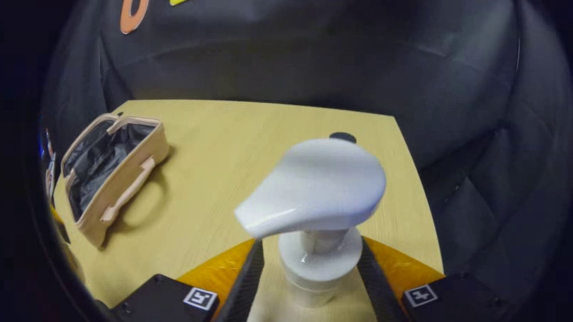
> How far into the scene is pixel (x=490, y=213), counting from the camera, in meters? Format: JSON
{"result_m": 0.567}
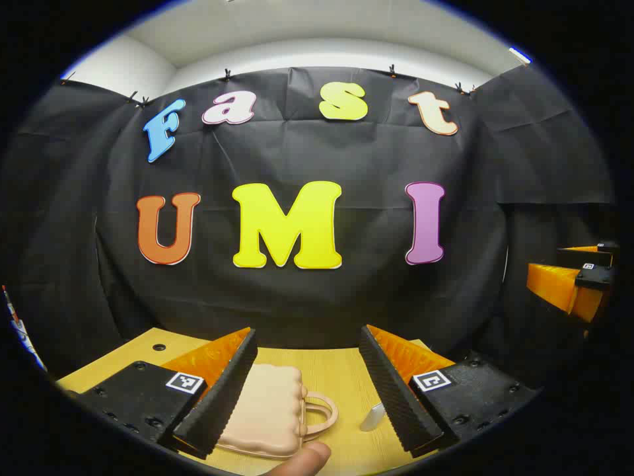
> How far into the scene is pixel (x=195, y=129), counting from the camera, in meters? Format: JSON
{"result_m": 0.626}
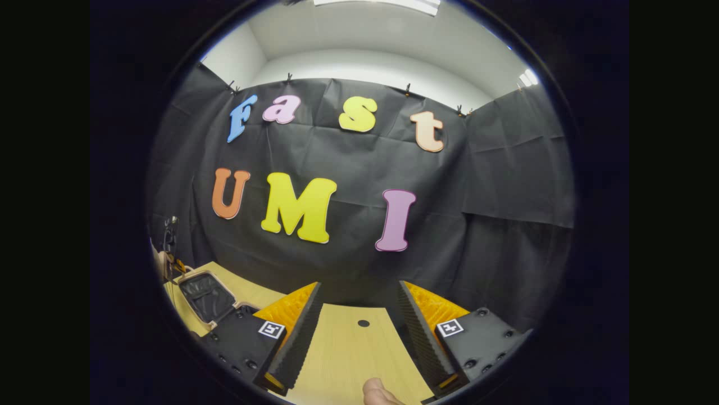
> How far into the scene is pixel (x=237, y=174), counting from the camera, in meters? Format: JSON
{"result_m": 0.788}
